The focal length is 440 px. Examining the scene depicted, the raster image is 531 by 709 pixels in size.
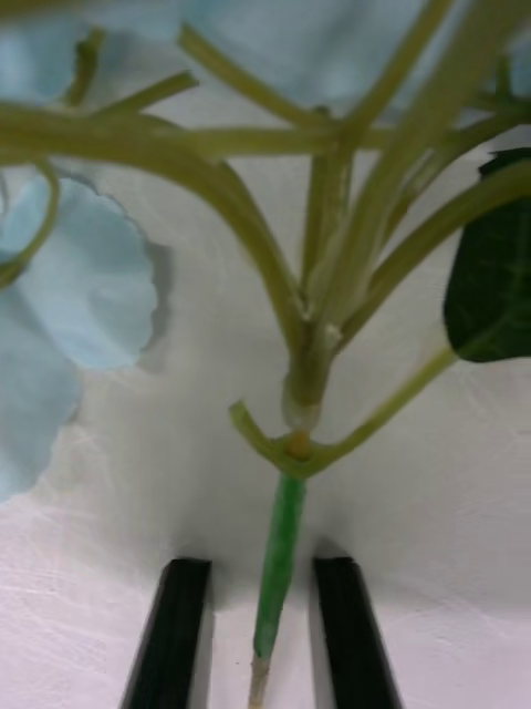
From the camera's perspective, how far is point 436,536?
86mm

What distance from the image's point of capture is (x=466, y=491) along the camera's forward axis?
82 mm

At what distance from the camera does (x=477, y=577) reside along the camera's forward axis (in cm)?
8.9

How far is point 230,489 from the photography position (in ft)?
0.285

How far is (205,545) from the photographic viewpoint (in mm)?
91

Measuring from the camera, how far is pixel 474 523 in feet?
0.275
